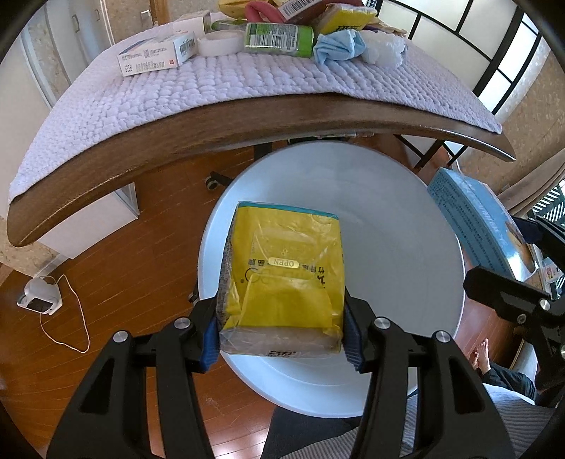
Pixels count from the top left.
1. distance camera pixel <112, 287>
Roughly 33.8 inches.
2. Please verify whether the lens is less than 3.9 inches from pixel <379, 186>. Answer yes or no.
No.
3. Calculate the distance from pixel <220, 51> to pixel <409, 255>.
Roughly 12.3 inches.
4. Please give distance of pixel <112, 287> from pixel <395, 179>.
Roughly 49.0 inches.
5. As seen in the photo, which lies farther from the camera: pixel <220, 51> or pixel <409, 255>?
Pixel <409, 255>.
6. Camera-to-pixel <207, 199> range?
Roughly 41.9 inches.
